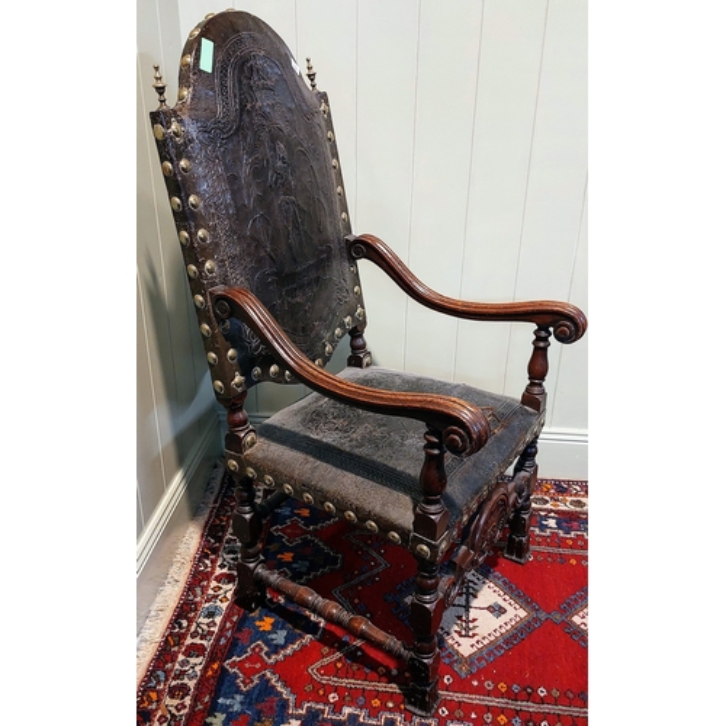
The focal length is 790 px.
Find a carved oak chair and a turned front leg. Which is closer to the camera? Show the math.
Carved oak chair: pixel (296, 330), depth ≈ 172.3 cm
Turned front leg: pixel (427, 580), depth ≈ 151.2 cm
Depths: 151.2 < 172.3
Closer: turned front leg
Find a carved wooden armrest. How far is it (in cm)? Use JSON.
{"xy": [400, 404], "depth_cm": 140.4}
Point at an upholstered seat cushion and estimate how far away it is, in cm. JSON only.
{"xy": [382, 453], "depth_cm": 160.8}
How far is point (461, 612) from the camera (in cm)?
188.2
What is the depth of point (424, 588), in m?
1.520
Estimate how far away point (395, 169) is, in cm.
210.1
